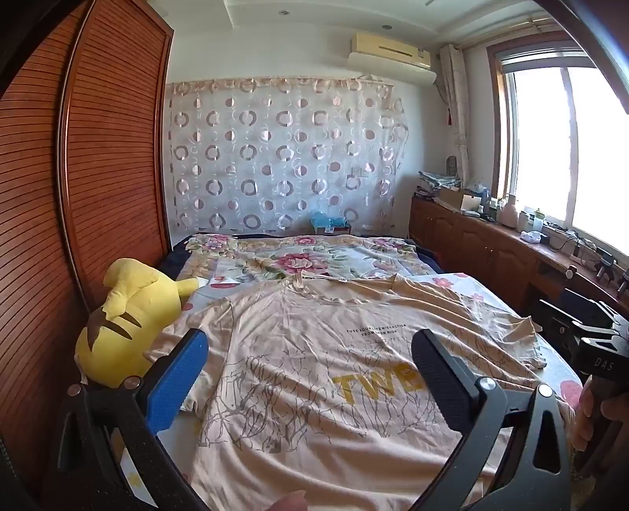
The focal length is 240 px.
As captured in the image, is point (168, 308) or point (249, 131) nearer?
point (168, 308)

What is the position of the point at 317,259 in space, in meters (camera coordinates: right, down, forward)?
(0.047, -0.028, 1.290)

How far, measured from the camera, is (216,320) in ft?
1.25

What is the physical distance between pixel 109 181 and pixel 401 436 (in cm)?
110.4

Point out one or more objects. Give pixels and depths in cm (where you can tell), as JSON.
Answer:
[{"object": "wooden slatted wardrobe", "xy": [98, 157]}, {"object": "yellow plush toy", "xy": [126, 314], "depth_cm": 46.6}, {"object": "floral bedsheet", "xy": [314, 259], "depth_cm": 127.6}, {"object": "beige T-shirt", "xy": [314, 353], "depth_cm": 32.0}, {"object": "wooden cabinet", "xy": [485, 243], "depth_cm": 132.7}]

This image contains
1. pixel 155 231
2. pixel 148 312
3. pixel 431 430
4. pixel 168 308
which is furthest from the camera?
pixel 155 231

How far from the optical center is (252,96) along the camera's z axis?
5.593 feet

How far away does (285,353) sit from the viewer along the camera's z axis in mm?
323

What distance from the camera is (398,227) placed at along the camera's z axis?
2.34 meters

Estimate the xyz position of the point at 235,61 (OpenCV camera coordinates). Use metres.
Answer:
(-0.663, -1.841, 1.549)

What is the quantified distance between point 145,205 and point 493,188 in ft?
8.06

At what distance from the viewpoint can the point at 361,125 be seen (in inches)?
75.25

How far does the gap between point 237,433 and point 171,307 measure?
1.627 ft

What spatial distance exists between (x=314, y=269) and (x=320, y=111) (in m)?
1.52

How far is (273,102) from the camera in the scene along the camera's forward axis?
68.98 inches

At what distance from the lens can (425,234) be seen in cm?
205.9

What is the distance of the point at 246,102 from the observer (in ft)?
5.64

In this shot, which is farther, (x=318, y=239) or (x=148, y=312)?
(x=318, y=239)
